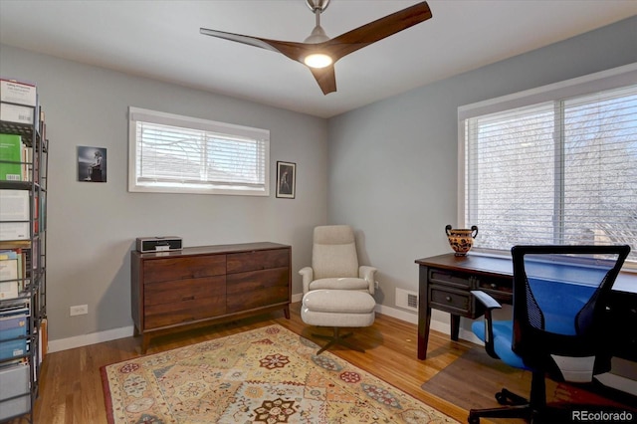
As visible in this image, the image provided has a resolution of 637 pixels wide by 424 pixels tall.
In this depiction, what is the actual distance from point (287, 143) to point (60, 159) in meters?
2.36

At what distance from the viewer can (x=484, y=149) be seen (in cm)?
292

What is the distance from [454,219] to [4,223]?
3362 millimetres

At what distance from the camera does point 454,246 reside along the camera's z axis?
2.81 meters

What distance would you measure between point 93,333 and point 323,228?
2.49m

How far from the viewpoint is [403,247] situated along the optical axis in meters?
3.51

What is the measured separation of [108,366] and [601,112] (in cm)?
416

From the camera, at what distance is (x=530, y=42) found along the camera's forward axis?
8.03ft

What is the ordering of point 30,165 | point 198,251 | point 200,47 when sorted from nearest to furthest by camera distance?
1. point 30,165
2. point 200,47
3. point 198,251

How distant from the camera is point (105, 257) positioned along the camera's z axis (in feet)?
9.55

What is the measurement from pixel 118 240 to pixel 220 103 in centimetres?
181

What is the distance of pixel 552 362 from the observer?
1.52m

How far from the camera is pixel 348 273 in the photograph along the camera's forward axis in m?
3.62

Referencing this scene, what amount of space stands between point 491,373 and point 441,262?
0.89 meters

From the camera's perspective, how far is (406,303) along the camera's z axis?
11.4 feet

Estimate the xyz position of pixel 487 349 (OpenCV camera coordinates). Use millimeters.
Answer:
(946, 773, 1751)

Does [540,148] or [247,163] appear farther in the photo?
[247,163]

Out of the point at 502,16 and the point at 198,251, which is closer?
the point at 502,16

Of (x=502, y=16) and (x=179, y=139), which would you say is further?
(x=179, y=139)

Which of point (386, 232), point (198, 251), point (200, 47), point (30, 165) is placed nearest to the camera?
point (30, 165)

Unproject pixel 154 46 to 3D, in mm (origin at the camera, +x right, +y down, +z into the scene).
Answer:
(-1309, -1325, 2496)

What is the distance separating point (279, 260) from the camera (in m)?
3.45

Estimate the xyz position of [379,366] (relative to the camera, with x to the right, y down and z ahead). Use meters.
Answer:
(0.48, 1.22, 2.46)
